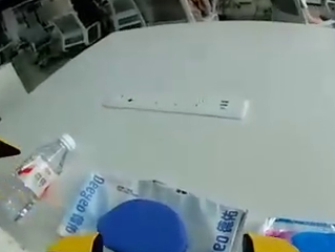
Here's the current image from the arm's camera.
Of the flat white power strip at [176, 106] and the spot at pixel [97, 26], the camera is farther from the spot at pixel [97, 26].
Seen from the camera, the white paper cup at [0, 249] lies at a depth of 6.6 inches.
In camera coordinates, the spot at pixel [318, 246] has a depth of 6.2 inches.
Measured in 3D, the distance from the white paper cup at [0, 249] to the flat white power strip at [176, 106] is 14.4 inches.
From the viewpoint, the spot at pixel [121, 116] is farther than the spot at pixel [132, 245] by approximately 8.7 inches.
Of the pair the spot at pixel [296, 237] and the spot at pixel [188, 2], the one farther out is the spot at pixel [188, 2].
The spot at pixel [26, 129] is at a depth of 19.7 inches.
